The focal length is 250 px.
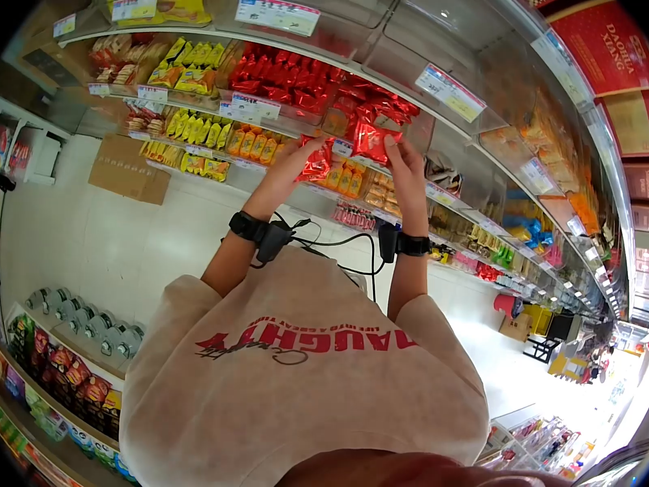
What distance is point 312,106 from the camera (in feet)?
1.57

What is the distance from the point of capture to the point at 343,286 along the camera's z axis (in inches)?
16.31

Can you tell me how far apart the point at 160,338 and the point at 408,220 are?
0.41m

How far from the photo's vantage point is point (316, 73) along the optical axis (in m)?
0.47

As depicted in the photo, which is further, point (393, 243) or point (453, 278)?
point (453, 278)

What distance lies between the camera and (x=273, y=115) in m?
0.46

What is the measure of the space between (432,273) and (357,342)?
4.767ft

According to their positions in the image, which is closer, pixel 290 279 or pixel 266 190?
pixel 266 190

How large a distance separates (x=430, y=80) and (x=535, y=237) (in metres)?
0.81

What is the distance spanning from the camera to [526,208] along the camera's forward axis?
0.67m

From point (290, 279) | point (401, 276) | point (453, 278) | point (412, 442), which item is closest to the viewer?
point (412, 442)

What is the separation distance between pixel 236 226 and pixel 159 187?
1.22m

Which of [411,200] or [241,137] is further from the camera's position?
[241,137]

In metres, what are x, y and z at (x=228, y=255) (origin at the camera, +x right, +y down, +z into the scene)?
(-0.145, 0.017, 0.356)

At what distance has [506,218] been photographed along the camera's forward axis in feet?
2.46

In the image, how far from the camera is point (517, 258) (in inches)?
41.66

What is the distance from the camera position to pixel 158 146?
90.3 centimetres

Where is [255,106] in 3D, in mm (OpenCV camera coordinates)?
(-140, -276, 435)

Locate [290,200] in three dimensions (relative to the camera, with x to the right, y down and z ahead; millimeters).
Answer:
(-154, -194, 1121)

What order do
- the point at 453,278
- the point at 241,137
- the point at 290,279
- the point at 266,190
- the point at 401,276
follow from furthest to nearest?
the point at 453,278
the point at 241,137
the point at 401,276
the point at 290,279
the point at 266,190

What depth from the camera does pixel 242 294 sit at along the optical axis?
0.36m

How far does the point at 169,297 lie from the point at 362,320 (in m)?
0.27

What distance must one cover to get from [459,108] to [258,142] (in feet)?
2.14
